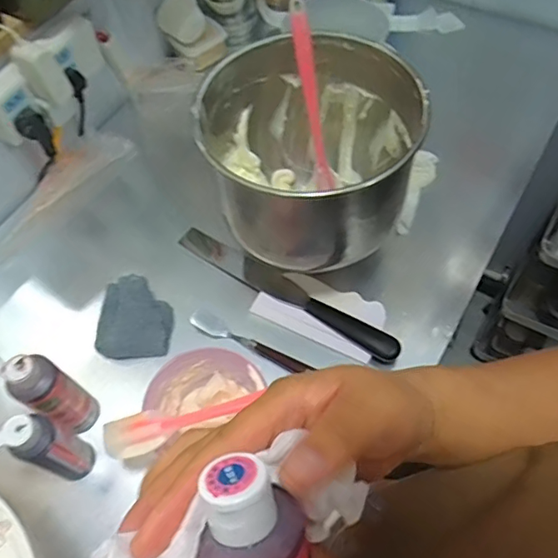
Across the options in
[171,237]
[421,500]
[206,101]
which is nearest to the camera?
[421,500]

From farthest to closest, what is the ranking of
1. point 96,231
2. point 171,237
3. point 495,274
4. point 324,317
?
point 495,274
point 171,237
point 96,231
point 324,317

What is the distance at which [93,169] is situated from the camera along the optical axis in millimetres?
785

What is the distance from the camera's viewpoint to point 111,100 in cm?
80.5

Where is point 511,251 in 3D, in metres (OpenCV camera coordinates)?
(0.602, -0.072, 1.374)

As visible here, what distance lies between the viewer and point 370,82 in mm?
608

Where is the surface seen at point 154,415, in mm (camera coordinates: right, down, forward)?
(-120, 131, 512)

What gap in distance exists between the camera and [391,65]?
56.1 cm

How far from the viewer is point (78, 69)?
0.713 metres

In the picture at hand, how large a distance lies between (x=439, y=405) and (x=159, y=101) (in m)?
0.746

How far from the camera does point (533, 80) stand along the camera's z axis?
982mm

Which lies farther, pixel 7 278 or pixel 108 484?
pixel 7 278

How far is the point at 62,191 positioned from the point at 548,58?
838 millimetres

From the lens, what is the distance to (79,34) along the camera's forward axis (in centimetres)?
69.2

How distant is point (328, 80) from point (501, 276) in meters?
0.998

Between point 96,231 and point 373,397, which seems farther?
point 96,231

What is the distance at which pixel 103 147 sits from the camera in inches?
31.08

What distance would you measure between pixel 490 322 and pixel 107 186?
0.990 meters

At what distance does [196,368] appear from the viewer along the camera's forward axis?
57.4cm

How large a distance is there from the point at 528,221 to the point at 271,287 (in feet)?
2.748

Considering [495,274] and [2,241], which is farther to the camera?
[495,274]

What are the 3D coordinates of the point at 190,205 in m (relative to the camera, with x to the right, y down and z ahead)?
(-0.169, -0.140, 1.010)

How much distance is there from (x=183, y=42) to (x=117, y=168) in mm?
235
